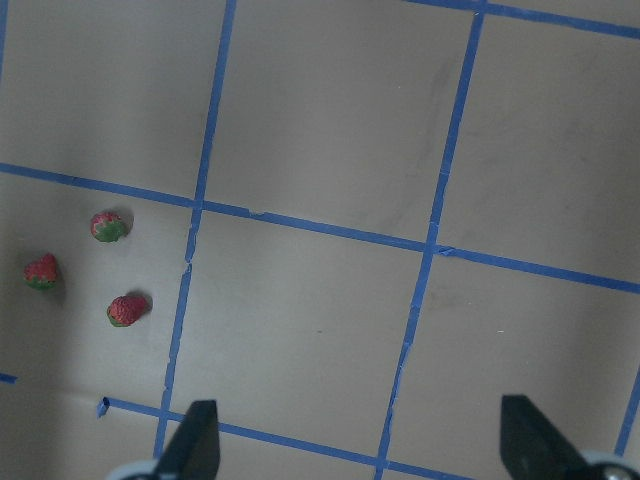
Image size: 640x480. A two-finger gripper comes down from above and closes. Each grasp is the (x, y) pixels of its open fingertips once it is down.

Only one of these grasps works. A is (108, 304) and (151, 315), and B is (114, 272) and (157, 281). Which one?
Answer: A

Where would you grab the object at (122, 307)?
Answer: [[118, 287], [140, 330]]

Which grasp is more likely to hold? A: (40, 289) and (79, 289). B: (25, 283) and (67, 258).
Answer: B

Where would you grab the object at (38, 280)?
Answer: [[32, 238], [57, 307]]

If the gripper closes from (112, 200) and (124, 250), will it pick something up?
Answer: Yes

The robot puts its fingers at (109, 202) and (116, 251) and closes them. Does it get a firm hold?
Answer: Yes

